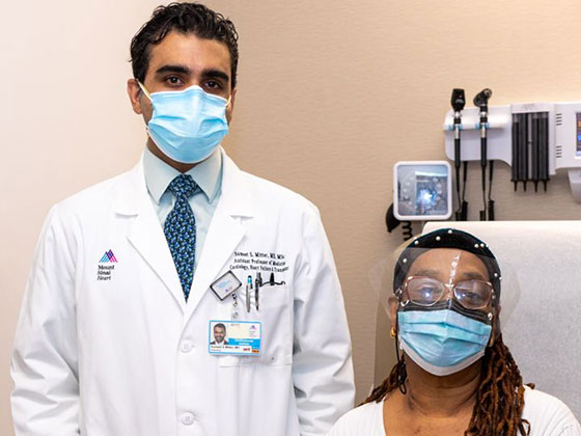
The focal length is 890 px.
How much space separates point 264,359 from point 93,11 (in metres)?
1.23

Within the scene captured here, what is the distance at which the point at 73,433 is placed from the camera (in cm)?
161

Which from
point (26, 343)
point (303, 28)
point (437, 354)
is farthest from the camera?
point (303, 28)

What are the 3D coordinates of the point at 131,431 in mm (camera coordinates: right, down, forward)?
(-283, 379, 1593)

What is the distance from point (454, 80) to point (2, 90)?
1136mm

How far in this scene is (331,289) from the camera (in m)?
1.71

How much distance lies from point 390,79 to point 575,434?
1.34 m

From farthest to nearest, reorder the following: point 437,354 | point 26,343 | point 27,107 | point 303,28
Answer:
point 303,28
point 27,107
point 26,343
point 437,354

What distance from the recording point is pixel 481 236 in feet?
5.61

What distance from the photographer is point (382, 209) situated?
7.95 feet

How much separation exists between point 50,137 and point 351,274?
87 centimetres

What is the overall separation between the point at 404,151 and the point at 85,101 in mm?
860

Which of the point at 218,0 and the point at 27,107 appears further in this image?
the point at 218,0

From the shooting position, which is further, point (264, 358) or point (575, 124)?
point (575, 124)

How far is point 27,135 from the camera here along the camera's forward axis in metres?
2.14

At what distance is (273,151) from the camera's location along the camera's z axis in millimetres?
2568

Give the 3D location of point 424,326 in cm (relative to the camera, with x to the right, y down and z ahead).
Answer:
(20, 17, 134)

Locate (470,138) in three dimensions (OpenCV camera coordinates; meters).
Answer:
(0.47, -0.21, 2.28)

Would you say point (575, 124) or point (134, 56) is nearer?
point (134, 56)

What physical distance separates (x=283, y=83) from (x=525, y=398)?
4.69 feet

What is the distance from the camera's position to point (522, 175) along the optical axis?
7.29 feet

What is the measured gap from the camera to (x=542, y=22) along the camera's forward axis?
227 centimetres

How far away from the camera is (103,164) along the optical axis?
2.45 m
